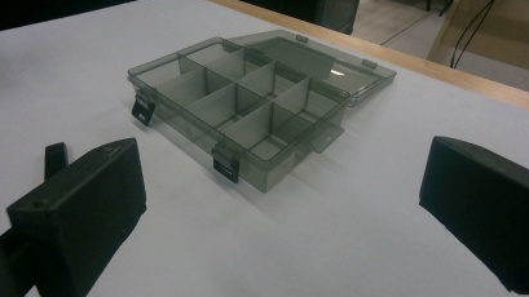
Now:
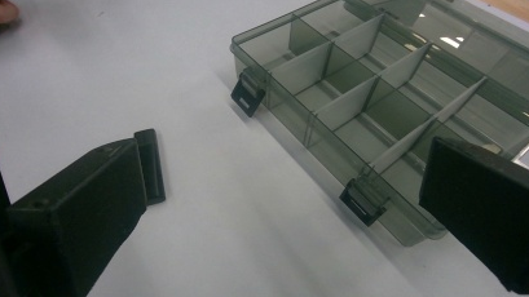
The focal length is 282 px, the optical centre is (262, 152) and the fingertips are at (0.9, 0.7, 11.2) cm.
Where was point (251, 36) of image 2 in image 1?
[145, 70]
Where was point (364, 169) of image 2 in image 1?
[219, 137]
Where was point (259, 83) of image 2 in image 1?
[149, 98]
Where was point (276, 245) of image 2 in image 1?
[164, 208]
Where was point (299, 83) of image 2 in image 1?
[186, 99]
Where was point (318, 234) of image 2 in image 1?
[198, 195]
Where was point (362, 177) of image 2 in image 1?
[219, 143]
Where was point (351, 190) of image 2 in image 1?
[214, 155]
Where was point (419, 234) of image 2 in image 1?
[264, 174]
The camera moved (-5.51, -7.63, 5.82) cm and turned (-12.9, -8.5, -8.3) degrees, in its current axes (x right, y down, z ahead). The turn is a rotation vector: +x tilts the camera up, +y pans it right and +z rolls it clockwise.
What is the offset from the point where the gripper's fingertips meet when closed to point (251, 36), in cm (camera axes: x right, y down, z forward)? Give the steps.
Same point in image 1: (145, 70)
Lens distortion: small
Corrected for the turn = (145, 70) rotated by (12.9, 8.5, 8.3) degrees = (201, -13)
Disparity in x = 201 - 251 = -50 px
Pixels from centre = 201 - 262 = -61 px
Depth = (focal length * move right - pixels from centre * move ahead) / disparity = (282 * (-5.51) - (-61) * 5.82) / (-50) = (-1553.82 - (-355.02)) / (-50) = -1198.8 / (-50) = 24.0 cm
Right of the camera = (x - centre x) * depth / focal length = (251 - 262) * 24.0 / 282 = -0.9 cm
Down from the camera = (y - centre y) * depth / focal length = (36 - 152) * 24.0 / 282 = -9.9 cm
Offset = (right, down, depth) - fingertips = (-0.9, -9.9, 24.0) - (0.9, 0.7, 11.2) = (-1.8, -10.6, 12.8) cm
Would closing now pinch that exact spot? no
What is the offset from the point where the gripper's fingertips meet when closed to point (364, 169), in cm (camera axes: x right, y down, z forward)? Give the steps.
Same point in image 1: (219, 137)
Lens distortion: small
Corrected for the turn = (219, 137) rotated by (12.9, 8.5, 8.3) degrees = (268, 69)
Disparity in y = 69 - 169 = -100 px
Pixels from centre = 69 - 152 = -83 px
Depth = (focal length * move down - pixels from centre * move ahead) / disparity = (282 * (-7.63) - (-83) * 5.82) / (-100) = (-2151.66 - (-483.06)) / (-100) = -1668.6 / (-100) = 16.7 cm
Right of the camera = (x - centre x) * depth / focal length = (364 - 262) * 16.7 / 282 = 6.0 cm
Down from the camera = (y - centre y) * depth / focal length = (169 - 152) * 16.7 / 282 = 1.0 cm
Offset = (right, down, depth) - fingertips = (6.0, 1.0, 16.7) - (0.9, 0.7, 11.2) = (5.1, 0.3, 5.5) cm
Would closing now pinch that exact spot? no
